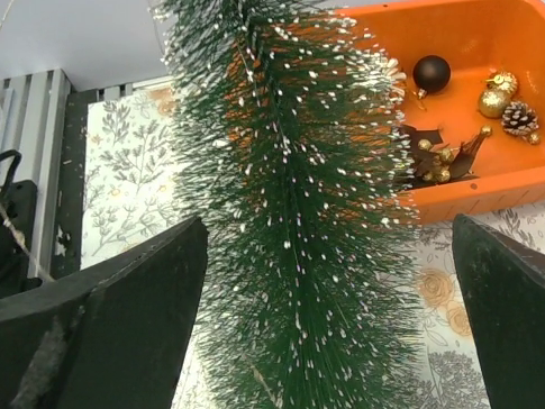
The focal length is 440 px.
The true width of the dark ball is 5 cm.
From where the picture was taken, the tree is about 16 cm away.
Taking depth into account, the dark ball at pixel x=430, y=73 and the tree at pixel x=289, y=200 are 43 cm apart.
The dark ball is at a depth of 55 cm.
